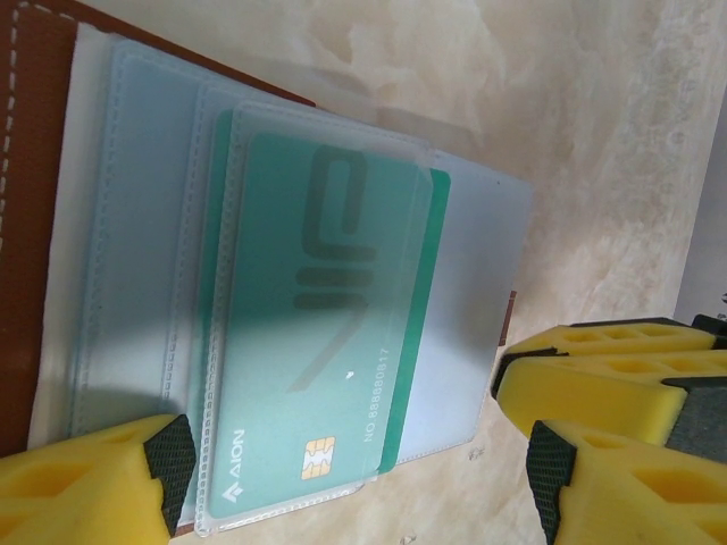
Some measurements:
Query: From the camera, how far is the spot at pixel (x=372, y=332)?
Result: Somewhere near 4.5 in.
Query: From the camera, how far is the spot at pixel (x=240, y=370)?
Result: Somewhere near 3.7 in.
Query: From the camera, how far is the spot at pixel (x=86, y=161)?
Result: Somewhere near 2.8 in.
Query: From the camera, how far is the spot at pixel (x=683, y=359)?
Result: Somewhere near 4.5 in.
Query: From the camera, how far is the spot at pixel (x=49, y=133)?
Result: Somewhere near 2.7 in.
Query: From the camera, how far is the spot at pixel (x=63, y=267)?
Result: Somewhere near 2.8 in.
